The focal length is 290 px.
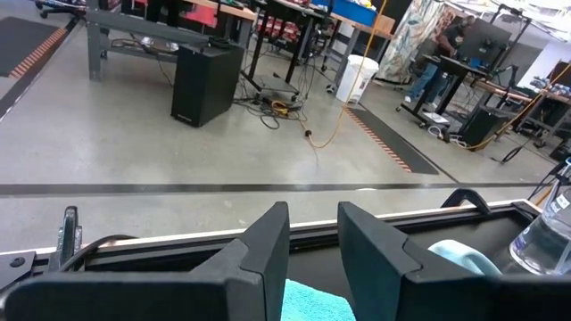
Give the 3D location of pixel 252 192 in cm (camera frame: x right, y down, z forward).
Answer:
(-21.9, 18.1, 180.8)

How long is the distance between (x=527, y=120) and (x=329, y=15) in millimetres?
4577

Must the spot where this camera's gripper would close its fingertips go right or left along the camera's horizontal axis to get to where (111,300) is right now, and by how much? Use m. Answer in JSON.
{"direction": "left", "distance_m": 0.032}

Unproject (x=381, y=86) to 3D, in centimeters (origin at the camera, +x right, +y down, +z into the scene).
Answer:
(177.0, -146.3, 546.5)

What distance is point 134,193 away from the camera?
58.77 inches

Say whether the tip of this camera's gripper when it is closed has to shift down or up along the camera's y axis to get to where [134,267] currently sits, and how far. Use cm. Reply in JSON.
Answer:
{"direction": "down", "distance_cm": 8.3}

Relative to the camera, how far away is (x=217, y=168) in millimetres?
1888

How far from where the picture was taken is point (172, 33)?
2211 millimetres

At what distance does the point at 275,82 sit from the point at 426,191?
1.974m

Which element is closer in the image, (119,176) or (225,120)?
(119,176)

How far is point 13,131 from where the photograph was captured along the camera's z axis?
1609 mm

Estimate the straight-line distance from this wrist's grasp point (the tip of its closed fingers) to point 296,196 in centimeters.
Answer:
180.4

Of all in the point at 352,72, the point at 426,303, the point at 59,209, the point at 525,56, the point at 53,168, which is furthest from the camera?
the point at 525,56

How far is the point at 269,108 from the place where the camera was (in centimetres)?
301.2

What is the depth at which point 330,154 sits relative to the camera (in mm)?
2576

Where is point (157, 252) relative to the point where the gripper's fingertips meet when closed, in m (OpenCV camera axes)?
(-0.143, 0.072, 0.182)

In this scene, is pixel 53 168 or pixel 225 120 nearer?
pixel 53 168

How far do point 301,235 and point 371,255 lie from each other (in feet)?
1.025

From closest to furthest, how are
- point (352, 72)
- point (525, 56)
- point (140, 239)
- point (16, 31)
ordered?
1. point (140, 239)
2. point (16, 31)
3. point (352, 72)
4. point (525, 56)

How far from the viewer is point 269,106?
9.982 feet

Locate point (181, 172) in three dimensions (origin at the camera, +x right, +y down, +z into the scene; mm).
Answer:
(-645, 57, 1747)

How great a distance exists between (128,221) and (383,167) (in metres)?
2.140

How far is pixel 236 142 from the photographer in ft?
7.392

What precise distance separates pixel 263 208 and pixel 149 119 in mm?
1152

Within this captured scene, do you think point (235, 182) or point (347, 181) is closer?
point (235, 182)

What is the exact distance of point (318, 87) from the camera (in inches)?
165.84

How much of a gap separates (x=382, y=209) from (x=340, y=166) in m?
0.524
